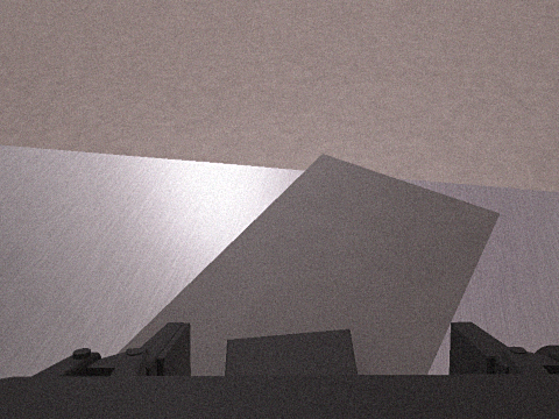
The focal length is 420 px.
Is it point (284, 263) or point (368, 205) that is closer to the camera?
point (284, 263)

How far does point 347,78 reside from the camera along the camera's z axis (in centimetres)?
263.0

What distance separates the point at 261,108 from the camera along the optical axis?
2.427 m

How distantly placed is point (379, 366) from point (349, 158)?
5.681ft

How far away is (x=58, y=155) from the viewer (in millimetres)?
607

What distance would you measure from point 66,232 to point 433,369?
0.407 m

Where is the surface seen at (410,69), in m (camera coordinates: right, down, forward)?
(0.842, -0.901, 2.666)

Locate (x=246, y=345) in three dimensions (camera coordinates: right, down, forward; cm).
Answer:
(-2.5, 10.3, 32.4)

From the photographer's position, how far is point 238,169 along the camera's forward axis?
551 millimetres

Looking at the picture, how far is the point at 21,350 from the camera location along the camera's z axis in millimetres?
382

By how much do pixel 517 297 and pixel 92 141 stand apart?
2312 mm

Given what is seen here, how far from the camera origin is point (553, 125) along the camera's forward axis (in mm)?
2087

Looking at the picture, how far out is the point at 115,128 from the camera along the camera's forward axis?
238.1 cm

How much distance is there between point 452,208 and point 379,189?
0.283ft

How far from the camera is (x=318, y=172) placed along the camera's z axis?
0.532 m
